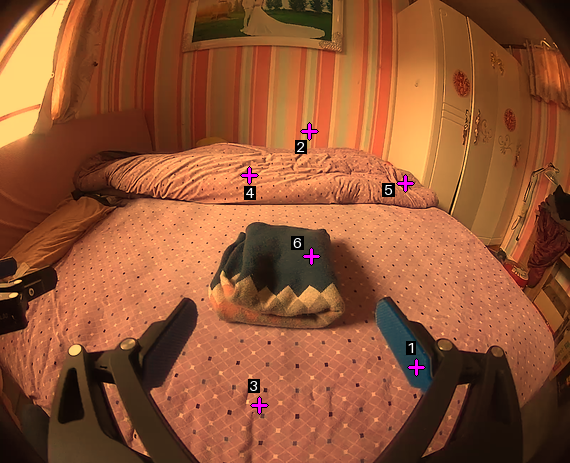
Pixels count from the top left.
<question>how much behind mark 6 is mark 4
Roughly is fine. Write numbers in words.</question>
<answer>forty-eight centimetres</answer>
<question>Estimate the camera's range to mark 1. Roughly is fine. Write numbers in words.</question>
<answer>seven centimetres</answer>
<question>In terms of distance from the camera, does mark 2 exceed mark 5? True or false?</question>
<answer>true</answer>
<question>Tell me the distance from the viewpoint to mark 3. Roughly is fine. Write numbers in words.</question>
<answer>twenty-seven centimetres</answer>
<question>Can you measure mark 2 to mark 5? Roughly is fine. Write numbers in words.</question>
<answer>ninety-six centimetres</answer>
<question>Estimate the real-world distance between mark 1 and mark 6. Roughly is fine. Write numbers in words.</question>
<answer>forty-three centimetres</answer>
